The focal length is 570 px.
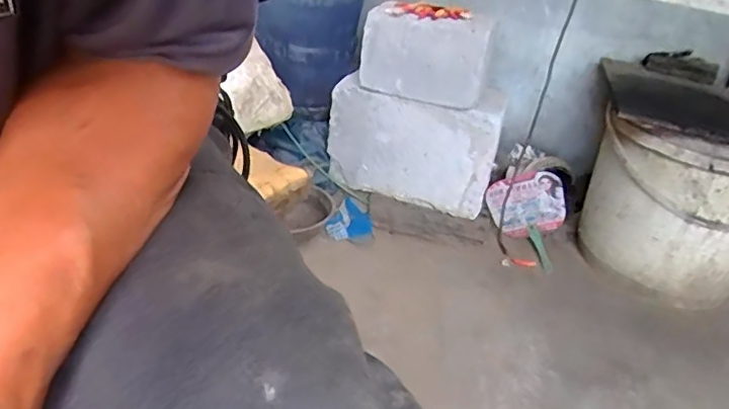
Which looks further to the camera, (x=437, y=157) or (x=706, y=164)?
(x=437, y=157)

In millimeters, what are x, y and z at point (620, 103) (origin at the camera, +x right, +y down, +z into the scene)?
(434, -171, 974)

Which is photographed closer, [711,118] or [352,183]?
[711,118]

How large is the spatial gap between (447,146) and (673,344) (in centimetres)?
52.5

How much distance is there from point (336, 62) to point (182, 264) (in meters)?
1.019

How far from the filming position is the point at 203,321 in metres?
0.186

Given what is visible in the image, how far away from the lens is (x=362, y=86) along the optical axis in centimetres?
113.1

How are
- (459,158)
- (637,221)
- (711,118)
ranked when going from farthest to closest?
(459,158)
(637,221)
(711,118)

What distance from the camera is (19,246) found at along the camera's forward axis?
7.01 inches

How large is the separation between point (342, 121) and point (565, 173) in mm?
482

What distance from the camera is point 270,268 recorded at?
0.210 m

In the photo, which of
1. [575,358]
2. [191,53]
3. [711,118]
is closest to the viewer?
[191,53]

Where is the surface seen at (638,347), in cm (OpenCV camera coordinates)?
(43.4, 22.7, 90.9)

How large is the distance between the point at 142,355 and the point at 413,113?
98.7cm

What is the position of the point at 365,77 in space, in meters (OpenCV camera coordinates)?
(0.001, -0.248, 1.121)

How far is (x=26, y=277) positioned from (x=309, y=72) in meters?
1.081

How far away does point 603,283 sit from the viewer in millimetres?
1039

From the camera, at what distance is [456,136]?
1122 mm

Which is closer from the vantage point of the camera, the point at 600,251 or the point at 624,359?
the point at 624,359

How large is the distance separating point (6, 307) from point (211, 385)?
0.062 meters

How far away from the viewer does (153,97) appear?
24.8cm

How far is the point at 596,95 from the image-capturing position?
1093 millimetres

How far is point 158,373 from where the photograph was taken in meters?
0.170
